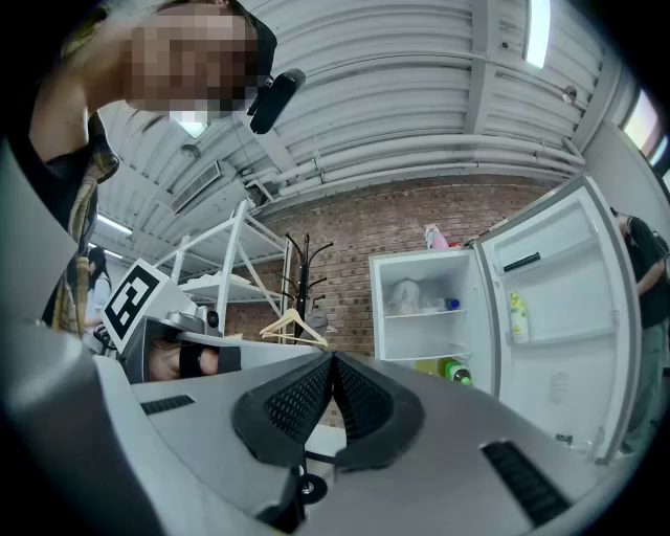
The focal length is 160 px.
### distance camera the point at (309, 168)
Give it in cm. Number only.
126.1

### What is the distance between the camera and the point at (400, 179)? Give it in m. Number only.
1.411

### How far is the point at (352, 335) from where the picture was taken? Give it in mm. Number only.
1132

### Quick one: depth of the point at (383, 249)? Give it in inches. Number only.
49.2

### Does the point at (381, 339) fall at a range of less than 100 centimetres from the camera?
Yep

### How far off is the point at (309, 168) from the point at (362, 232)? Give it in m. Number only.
0.759

